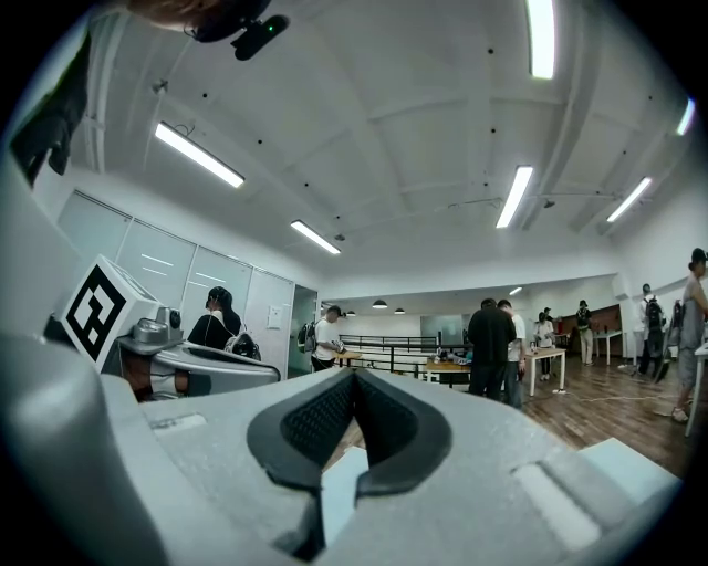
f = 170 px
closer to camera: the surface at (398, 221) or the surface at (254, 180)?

surface at (254, 180)

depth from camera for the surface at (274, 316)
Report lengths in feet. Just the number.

10.4

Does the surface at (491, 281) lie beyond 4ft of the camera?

Yep

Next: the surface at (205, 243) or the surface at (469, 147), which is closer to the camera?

surface at (469, 147)

